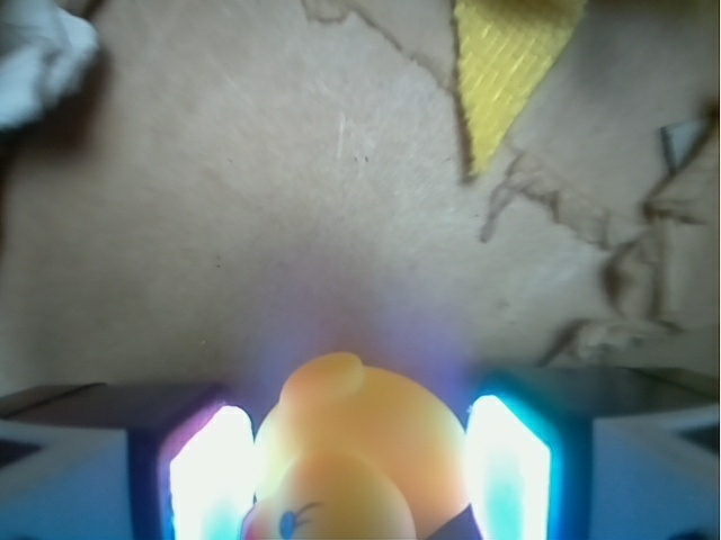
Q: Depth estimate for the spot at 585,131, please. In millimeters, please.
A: 63
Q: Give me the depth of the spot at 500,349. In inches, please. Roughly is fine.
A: 3
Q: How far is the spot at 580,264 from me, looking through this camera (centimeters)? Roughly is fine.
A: 7
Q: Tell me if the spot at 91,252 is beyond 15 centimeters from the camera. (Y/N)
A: N
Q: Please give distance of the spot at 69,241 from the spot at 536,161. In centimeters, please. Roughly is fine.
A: 9
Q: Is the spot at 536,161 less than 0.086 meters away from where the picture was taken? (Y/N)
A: Y
